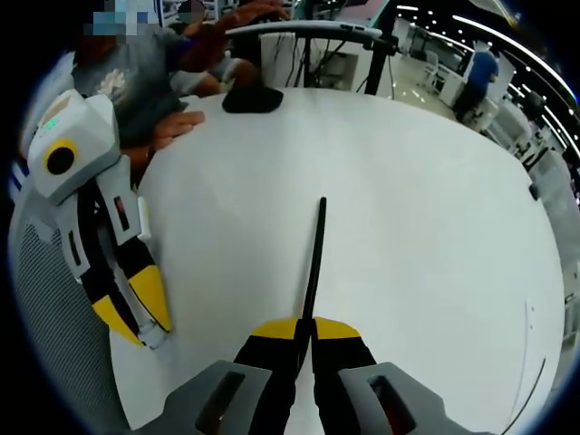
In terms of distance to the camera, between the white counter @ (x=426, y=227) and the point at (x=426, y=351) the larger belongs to the white counter @ (x=426, y=227).
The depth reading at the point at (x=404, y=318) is 13 centimetres.
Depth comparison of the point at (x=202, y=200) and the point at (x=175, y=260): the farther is the point at (x=202, y=200).
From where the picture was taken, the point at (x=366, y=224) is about 17 centimetres away.
